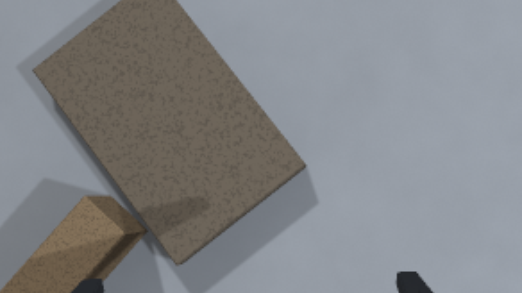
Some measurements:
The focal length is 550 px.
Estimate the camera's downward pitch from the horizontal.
82 degrees

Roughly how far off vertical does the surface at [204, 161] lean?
90 degrees

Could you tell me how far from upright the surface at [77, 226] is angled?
90 degrees

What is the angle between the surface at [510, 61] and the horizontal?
0 degrees

